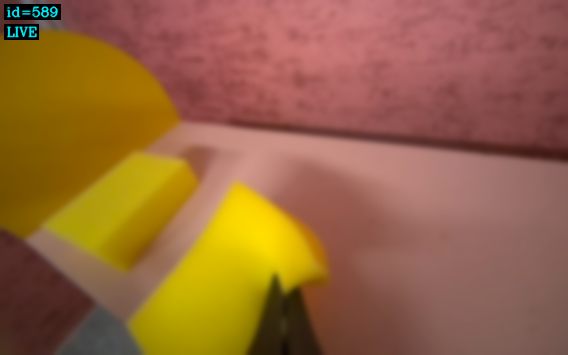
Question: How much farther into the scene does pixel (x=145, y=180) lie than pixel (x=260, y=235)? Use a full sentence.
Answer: The distance from the camera to pixel (x=145, y=180) exceeds that to pixel (x=260, y=235) by 0.064 m.

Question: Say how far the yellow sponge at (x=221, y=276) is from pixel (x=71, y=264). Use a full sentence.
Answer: Measured in 3D, the distance from the yellow sponge at (x=221, y=276) to pixel (x=71, y=264) is 0.143 m.

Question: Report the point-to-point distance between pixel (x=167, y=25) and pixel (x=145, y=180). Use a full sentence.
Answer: Pixel (x=145, y=180) lies at a distance from pixel (x=167, y=25) of about 0.284 m.

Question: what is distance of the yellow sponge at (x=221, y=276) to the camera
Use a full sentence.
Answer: Relative to the camera, the yellow sponge at (x=221, y=276) sits at a depth of 0.104 m.

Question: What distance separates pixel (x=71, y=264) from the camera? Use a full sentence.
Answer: The scene depth at pixel (x=71, y=264) is 0.155 m.

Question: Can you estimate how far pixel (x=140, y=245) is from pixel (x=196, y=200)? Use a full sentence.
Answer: The distance separating pixel (x=196, y=200) and pixel (x=140, y=245) is roughly 0.052 m.

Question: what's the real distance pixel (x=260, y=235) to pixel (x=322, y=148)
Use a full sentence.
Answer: The real-world distance between pixel (x=260, y=235) and pixel (x=322, y=148) is approximately 0.126 m.

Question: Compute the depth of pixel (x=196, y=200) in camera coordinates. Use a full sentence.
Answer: Pixel (x=196, y=200) lies at roughly 0.182 m from the camera.

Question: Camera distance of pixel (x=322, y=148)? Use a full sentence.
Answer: From the lens, pixel (x=322, y=148) is about 0.202 m away.

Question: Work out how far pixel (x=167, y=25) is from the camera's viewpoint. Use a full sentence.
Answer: The z-distance from the camera to pixel (x=167, y=25) is 0.320 m.

